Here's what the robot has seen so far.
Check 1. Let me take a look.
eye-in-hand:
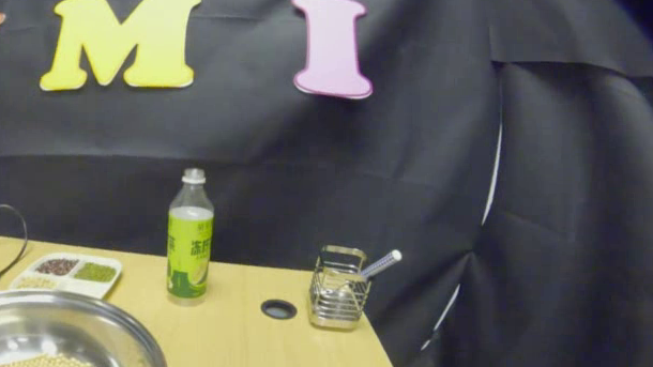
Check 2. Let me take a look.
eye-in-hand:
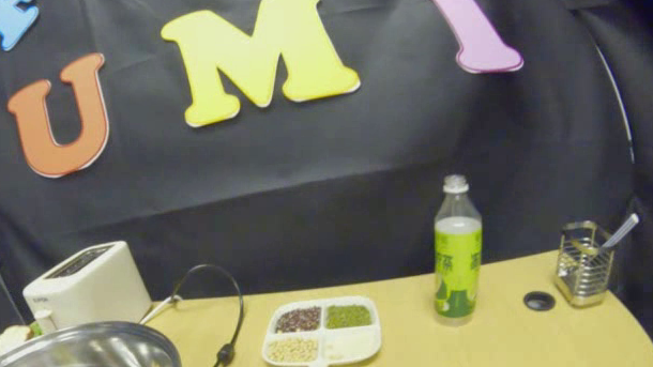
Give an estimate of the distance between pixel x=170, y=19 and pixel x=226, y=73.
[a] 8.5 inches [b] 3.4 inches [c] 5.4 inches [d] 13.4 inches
[a] 8.5 inches
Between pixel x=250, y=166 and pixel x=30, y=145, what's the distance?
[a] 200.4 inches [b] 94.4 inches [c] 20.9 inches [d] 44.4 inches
[c] 20.9 inches
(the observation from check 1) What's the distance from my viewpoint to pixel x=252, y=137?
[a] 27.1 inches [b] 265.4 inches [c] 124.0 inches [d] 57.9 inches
[a] 27.1 inches
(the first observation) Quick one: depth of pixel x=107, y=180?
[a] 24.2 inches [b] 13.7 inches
[a] 24.2 inches
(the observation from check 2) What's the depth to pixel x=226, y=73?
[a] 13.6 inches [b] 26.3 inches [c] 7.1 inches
[b] 26.3 inches
